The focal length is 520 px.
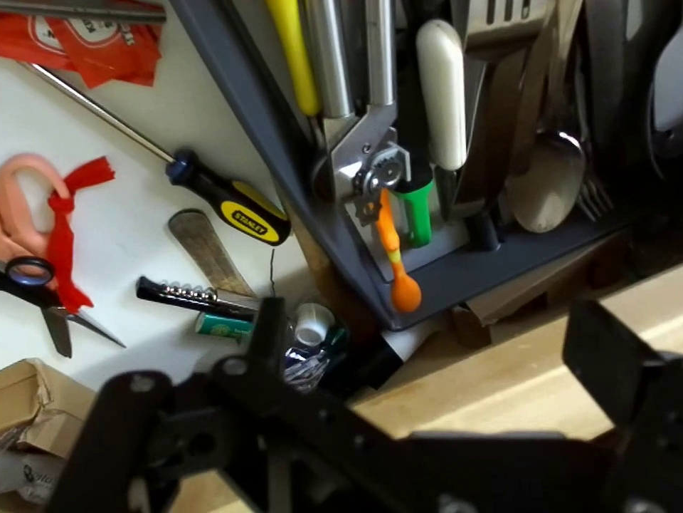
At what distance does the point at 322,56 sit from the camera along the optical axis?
26.2cm

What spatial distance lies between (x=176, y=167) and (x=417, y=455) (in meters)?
0.278

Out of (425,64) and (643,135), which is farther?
(643,135)

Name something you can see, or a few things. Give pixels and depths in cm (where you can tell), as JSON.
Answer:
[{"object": "screwdriver", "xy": [228, 203], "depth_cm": 34.5}, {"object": "dark utensil tray", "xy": [264, 121]}]

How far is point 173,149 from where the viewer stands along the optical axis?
0.327m

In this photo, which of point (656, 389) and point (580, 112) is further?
point (580, 112)

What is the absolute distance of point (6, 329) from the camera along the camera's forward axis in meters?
0.386

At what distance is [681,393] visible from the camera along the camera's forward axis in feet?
0.339

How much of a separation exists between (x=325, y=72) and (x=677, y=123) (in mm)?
264

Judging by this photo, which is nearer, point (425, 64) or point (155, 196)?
point (425, 64)

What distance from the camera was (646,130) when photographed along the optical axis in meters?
0.367

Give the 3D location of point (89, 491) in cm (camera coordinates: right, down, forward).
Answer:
(-3.9, 3.6, 7.9)

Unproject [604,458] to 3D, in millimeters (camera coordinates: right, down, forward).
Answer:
(45, 35, 91)

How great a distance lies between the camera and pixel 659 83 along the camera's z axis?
0.343 metres

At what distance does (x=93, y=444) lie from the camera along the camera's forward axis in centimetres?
8.9

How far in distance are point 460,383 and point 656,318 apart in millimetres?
95

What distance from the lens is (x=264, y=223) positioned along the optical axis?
0.368m

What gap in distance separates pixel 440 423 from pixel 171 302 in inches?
9.37
